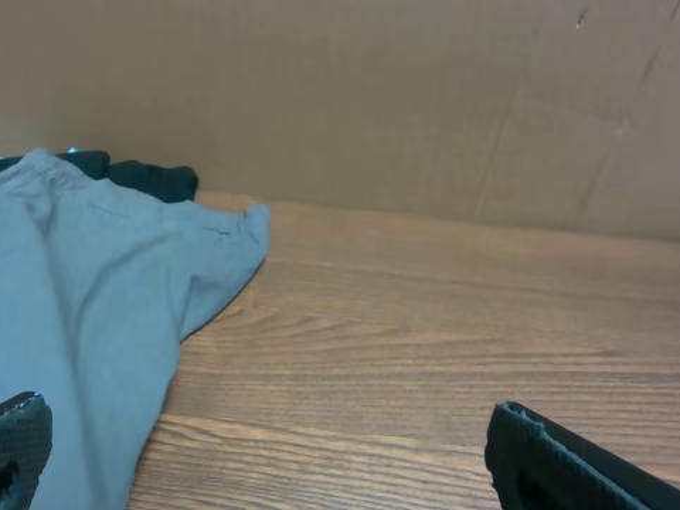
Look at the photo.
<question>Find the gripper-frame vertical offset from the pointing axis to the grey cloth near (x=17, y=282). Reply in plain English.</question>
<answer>In the tool frame, the vertical correction needed to align with the grey cloth near (x=17, y=282) is 8.0 cm down.</answer>
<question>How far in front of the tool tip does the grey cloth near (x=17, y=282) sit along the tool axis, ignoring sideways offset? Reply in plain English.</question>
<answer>Only counting the approach direction, the grey cloth near (x=17, y=282) is forward of the fingertip plane by 20.0 cm.</answer>
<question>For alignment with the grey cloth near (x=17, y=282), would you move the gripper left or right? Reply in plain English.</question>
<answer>The lateral correction needed for the grey cloth near (x=17, y=282) is to the left.</answer>
